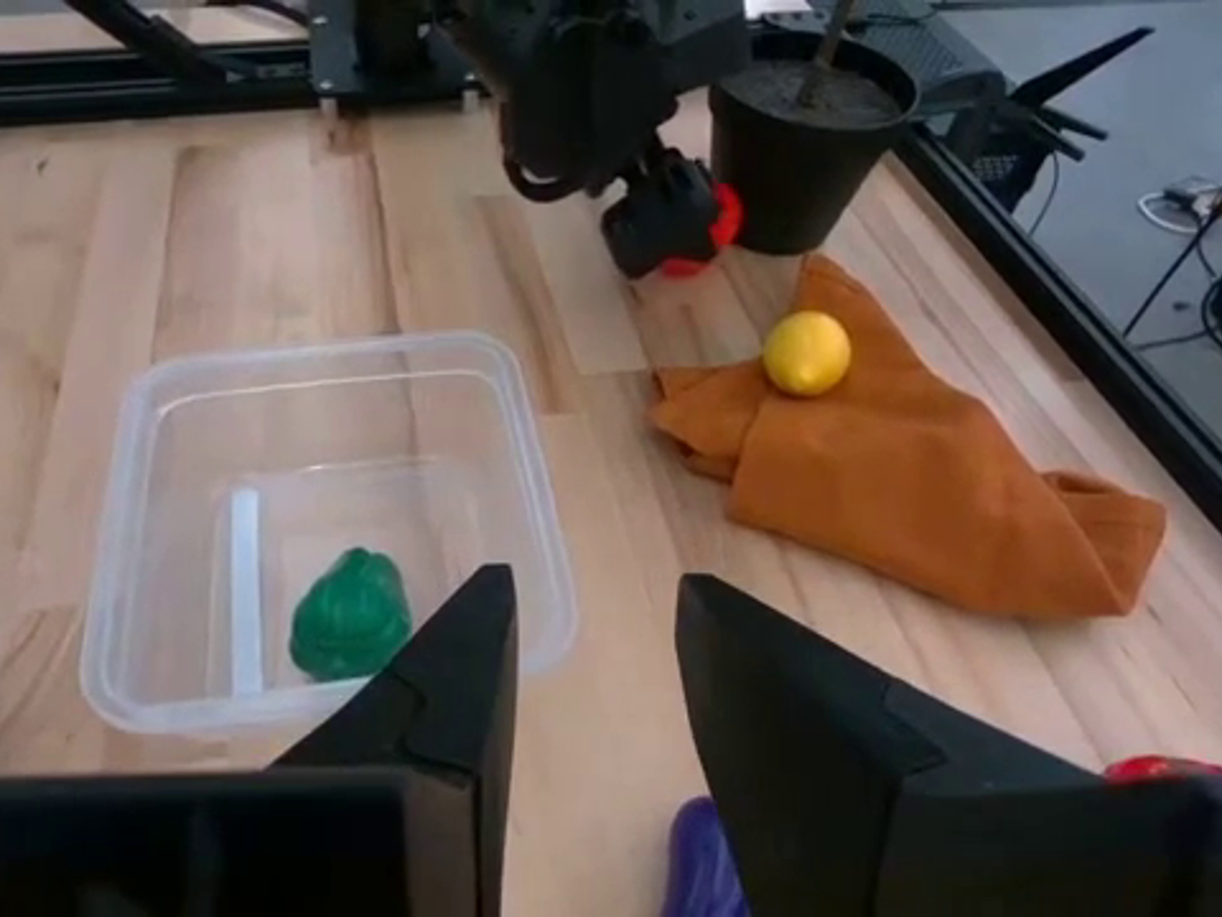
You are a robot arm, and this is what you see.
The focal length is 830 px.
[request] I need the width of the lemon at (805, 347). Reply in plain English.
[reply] The lemon at (805, 347): about 4.2 cm.
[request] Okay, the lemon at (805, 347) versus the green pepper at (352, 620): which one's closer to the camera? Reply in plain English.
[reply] The green pepper is closest.
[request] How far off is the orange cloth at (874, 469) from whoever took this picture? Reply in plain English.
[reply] I'd say 38.1 cm.
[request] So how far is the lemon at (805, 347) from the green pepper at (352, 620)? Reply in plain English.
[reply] About 27.1 cm apart.
